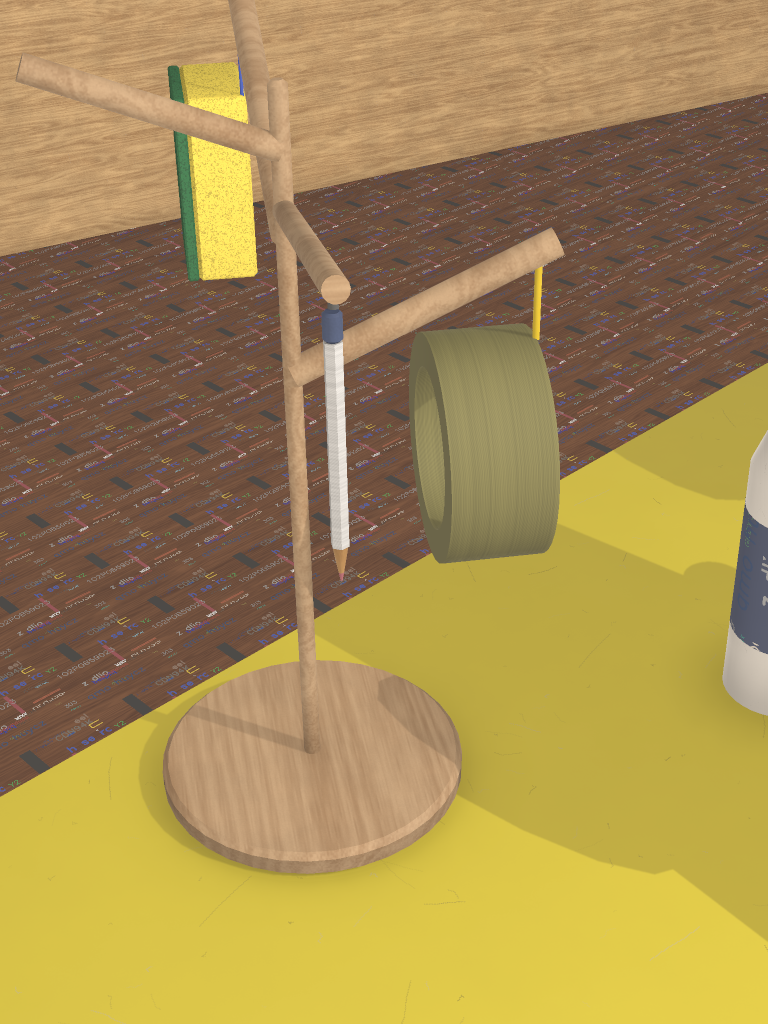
Give me the range from the camera to the sponge at 214,178.
A. 47.3 centimetres
B. 80.1 centimetres
B
How far from the camera would you say the pencil at 336,434 is?
A. 52.5 centimetres
B. 98.7 centimetres
A
How far away does the surface at 293,847 sit from the point where this was shot?
A. 553.0 centimetres
B. 281.5 centimetres
C. 143.3 centimetres
D. 72.9 centimetres
D
Give me the depth of the surface at 330,87.
A. 369.5 centimetres
B. 202.6 centimetres
A
What is the direct line distance between the surface at 356,853 and the pencil at 336,434?
A. 49.5 centimetres
B. 88.2 centimetres
C. 27.8 centimetres
C
